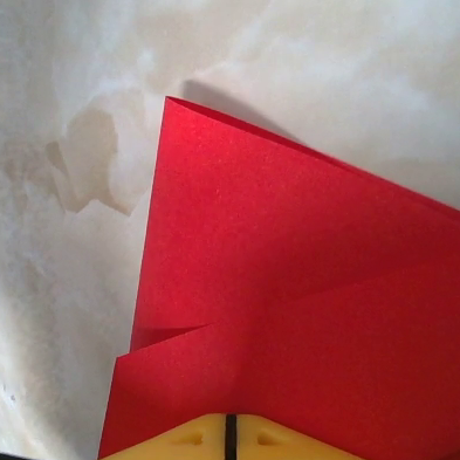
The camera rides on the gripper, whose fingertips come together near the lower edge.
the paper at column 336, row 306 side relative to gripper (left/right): right
